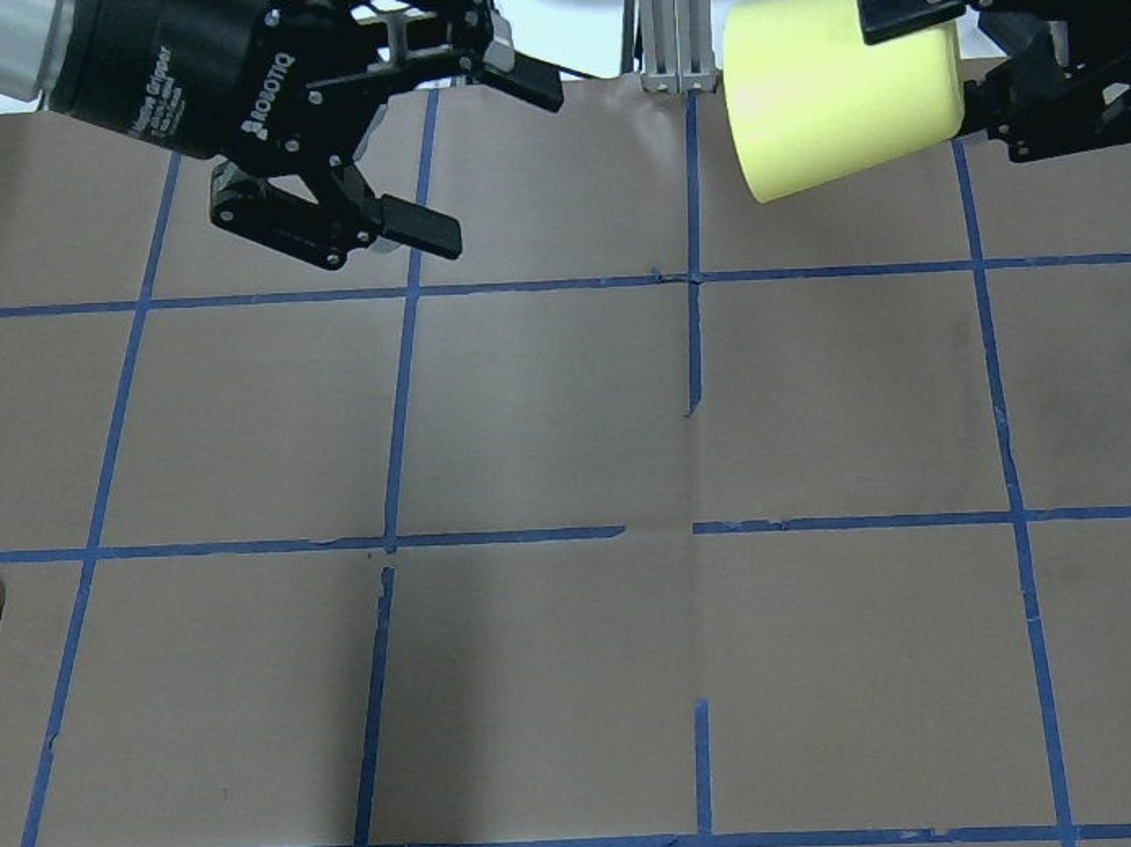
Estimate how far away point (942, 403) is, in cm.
91.6
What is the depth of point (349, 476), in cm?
91.8
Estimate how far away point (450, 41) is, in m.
0.426
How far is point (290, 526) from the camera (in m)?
0.904
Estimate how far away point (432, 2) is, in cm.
40.5
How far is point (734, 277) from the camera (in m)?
0.981
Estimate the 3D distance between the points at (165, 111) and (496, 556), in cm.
51.0
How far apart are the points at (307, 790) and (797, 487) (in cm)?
43.0
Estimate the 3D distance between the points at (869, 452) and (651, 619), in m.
0.221
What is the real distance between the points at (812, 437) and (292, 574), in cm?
42.3
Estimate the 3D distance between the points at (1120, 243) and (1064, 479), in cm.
24.0
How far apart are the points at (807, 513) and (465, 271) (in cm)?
37.6
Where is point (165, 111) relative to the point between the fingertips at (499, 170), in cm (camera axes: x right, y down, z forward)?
-10.3, 1.1, -9.5
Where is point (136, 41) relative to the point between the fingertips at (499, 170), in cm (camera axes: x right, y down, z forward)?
-10.3, -0.5, -11.5
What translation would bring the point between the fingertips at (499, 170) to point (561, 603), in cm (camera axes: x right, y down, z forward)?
-1.0, 20.6, 37.0
